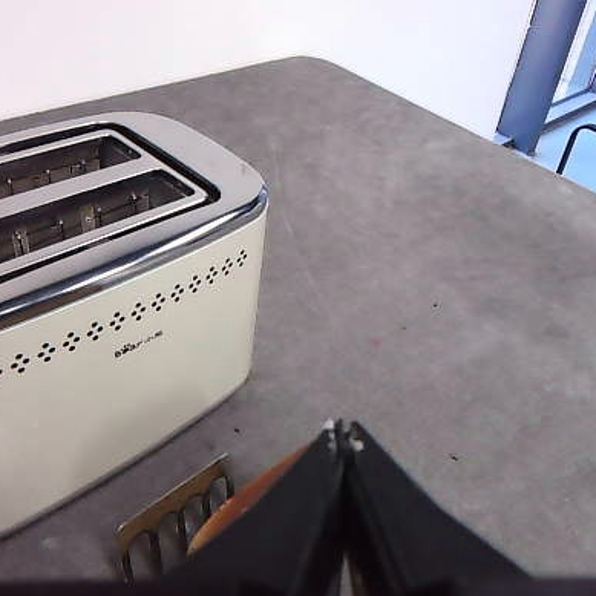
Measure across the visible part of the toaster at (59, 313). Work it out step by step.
True span ≈ 22.5 cm
Endpoints: (16, 133), (99, 481)
Apparent span = √((99 - 16)² + (481 - 133)²) = 358 px
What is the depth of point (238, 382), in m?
0.52
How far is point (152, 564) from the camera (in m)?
0.41
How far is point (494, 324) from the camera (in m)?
0.66
